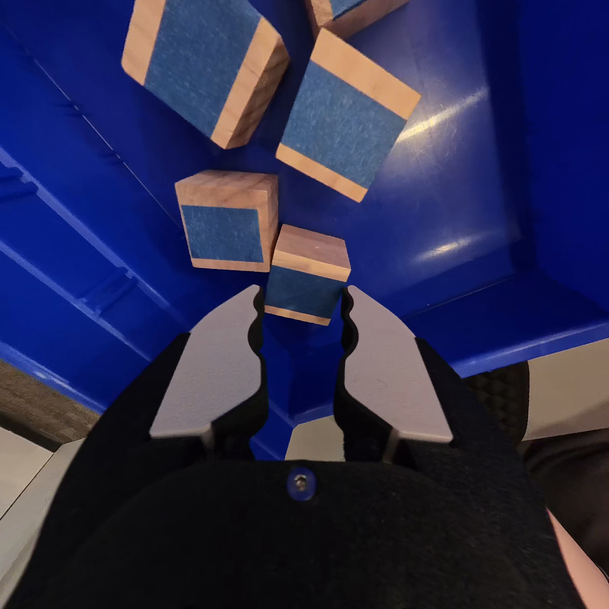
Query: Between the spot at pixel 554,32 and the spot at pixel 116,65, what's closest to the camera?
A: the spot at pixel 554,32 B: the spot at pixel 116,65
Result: A
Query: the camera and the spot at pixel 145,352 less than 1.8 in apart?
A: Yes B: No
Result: B
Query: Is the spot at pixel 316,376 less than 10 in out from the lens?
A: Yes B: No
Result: A
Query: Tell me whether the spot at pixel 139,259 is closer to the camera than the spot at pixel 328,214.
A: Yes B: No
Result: A
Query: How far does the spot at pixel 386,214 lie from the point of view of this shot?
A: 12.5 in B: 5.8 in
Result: B
